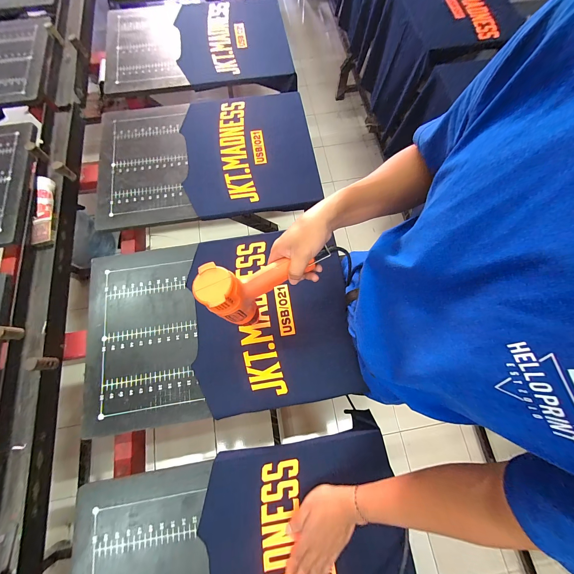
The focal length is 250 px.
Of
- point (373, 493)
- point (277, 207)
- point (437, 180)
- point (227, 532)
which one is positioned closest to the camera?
point (437, 180)

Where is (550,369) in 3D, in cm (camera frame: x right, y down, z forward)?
(19.2, 6.0, 18.3)

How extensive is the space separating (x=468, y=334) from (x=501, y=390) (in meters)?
0.051

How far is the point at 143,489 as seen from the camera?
47.8 cm

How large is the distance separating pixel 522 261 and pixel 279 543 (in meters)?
0.587

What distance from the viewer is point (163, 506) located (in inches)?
18.70

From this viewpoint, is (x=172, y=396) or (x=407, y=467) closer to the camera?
(x=172, y=396)

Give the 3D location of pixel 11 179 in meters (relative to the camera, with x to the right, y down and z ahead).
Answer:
(-0.778, -0.305, 0.710)

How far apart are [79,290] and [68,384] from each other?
52.6 centimetres

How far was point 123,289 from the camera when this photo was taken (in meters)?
0.599

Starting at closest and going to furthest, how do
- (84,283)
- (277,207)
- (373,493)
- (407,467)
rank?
(373,493) < (277,207) < (407,467) < (84,283)

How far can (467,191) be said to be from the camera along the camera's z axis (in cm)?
24.2

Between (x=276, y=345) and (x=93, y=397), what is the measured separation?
40.3 cm

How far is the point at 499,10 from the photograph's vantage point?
94.9 centimetres

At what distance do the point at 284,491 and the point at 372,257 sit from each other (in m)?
0.470

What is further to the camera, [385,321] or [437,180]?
[385,321]

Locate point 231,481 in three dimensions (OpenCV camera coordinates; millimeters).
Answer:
(-106, 371, 479)

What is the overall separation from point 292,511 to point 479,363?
456mm

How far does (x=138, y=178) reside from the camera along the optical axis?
2.291 ft

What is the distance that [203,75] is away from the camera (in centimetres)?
82.5

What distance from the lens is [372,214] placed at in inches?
16.13

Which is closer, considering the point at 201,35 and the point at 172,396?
the point at 172,396

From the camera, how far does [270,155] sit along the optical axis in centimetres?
72.5
